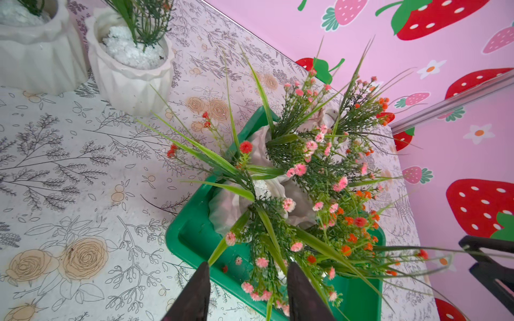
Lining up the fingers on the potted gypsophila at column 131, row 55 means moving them 14.2 cm to the left and 10.3 cm up.
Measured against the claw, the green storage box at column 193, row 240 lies left.
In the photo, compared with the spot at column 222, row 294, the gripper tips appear higher.
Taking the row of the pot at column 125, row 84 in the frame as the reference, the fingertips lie below it.
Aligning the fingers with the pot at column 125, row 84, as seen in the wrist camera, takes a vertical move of 7.5 cm up.
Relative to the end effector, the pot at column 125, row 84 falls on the left.
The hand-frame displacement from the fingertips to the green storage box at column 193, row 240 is 7.7 cm to the left, 10.5 cm down and 11.3 cm forward.
